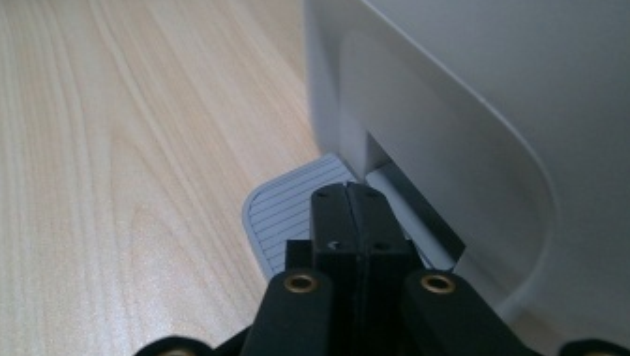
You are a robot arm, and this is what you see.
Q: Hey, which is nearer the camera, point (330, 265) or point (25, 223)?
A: point (330, 265)
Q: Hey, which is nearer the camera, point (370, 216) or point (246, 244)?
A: point (370, 216)
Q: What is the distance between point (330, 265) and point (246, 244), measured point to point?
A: 5 cm
